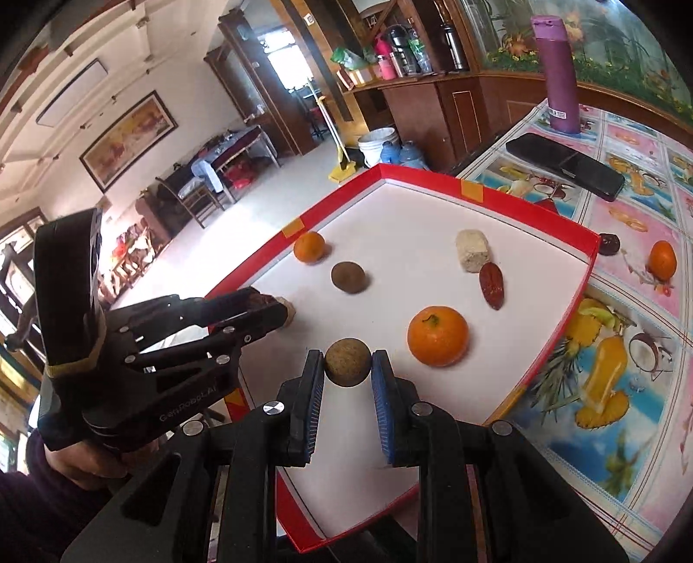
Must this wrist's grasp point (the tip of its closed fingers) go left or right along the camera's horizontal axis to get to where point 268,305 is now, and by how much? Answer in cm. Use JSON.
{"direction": "left", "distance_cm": 5.1}

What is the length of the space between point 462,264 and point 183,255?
11.141 ft

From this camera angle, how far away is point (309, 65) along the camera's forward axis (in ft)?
5.33

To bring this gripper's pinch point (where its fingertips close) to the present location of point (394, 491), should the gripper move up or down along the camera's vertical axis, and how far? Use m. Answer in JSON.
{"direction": "down", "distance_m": 0.071}

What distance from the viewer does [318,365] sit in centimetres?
11.1

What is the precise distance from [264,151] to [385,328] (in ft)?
13.37

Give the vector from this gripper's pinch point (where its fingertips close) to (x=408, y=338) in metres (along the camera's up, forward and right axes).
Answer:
(0.009, 0.017, 0.035)

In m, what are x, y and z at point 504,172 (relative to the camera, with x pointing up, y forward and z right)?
(0.143, 0.261, 0.196)

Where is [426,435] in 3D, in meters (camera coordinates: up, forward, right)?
(-0.044, 0.068, 0.024)

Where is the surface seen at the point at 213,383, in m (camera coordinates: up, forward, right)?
(-0.042, 0.103, -0.058)

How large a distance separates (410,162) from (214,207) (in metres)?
3.06

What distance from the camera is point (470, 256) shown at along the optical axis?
167 mm

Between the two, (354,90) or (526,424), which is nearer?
(526,424)

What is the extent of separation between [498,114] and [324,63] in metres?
1.38

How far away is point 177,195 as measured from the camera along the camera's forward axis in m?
2.86

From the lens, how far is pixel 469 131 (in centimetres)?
118.0

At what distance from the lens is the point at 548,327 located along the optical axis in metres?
0.13

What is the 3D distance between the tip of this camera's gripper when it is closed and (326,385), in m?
0.05

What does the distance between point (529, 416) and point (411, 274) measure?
0.13 metres

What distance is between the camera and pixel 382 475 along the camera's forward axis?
0.388ft

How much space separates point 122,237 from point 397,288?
16.088ft

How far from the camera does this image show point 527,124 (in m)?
0.31

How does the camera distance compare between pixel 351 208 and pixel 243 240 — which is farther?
pixel 243 240

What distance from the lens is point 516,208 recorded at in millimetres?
178

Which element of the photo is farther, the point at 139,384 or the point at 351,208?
the point at 351,208

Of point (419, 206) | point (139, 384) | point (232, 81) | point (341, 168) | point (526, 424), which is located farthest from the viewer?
point (232, 81)

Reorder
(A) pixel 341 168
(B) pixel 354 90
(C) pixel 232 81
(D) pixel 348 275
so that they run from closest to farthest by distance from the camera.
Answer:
(D) pixel 348 275, (B) pixel 354 90, (A) pixel 341 168, (C) pixel 232 81
